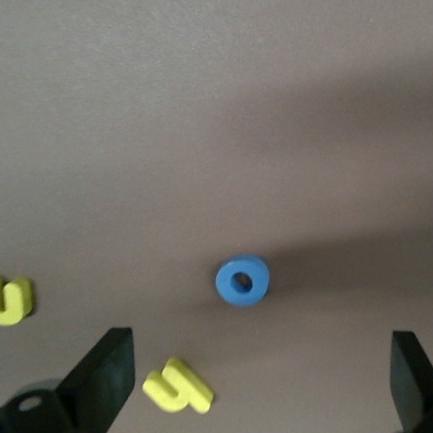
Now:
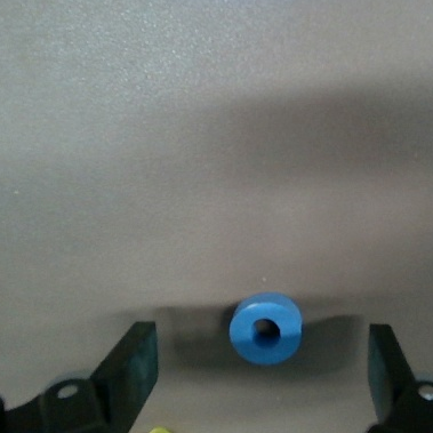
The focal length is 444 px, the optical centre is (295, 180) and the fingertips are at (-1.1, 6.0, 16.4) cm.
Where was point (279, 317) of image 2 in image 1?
[250, 271]
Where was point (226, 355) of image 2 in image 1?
[214, 299]
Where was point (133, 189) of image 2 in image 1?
[140, 184]
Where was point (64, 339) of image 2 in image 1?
[99, 297]
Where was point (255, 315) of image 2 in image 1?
[232, 270]
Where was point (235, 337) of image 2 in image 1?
[220, 286]
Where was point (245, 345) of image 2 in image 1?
[227, 292]
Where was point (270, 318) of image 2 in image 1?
[243, 271]
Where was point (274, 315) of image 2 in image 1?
[246, 270]
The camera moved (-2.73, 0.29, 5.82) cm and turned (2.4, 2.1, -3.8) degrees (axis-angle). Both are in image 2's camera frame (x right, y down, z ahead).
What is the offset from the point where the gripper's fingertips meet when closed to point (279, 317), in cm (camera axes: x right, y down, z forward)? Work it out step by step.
In image 1: (250, 271)
Lens distortion: small
Corrected for the turn = (250, 271) rotated by (-2.4, -2.1, 3.8) degrees = (226, 287)
Parallax in x = 226 - 279 = -53 px
Pixels from centre = 226 - 295 = -69 px
Depth = (focal length * move right - pixels from centre * move ahead) / parallax = (444 * (-2.73) - (-69) * 5.82) / (-53) = (-1212.12 - (-401.58)) / (-53) = -810.54 / (-53) = 15.3 cm
Right of the camera = (x - centre x) * depth / focal length = (279 - 295) * 15.3 / 444 = -0.6 cm
Down from the camera = (y - centre y) * depth / focal length = (317 - 180) * 15.3 / 444 = 4.7 cm
Offset = (right, down, depth) - fingertips = (-0.6, 4.7, 15.3) - (-1.1, 6.0, 16.4) = (0.5, -1.3, -1.1) cm
Between the fingers? maybe
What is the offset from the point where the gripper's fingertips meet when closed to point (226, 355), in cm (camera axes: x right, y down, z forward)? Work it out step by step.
In image 1: (214, 299)
Lens distortion: small
Corrected for the turn = (214, 299) rotated by (-2.4, -2.1, 3.8) degrees = (187, 314)
Parallax in y = 314 - 355 = -41 px
Pixels from centre = 314 - 180 = 134 px
Depth = (focal length * move down - pixels from centre * move ahead) / parallax = (444 * 0.29 - 134 * 5.82) / (-41) = (128.76 - 779.88) / (-41) = -651.12 / (-41) = 15.9 cm
Right of the camera = (x - centre x) * depth / focal length = (226 - 295) * 15.9 / 444 = -2.5 cm
Down from the camera = (y - centre y) * depth / focal length = (355 - 180) * 15.9 / 444 = 6.3 cm
Offset = (right, down, depth) - fingertips = (-2.5, 6.3, 15.9) - (-1.1, 6.0, 16.4) = (-1.4, 0.3, -0.5) cm
Between the fingers? yes
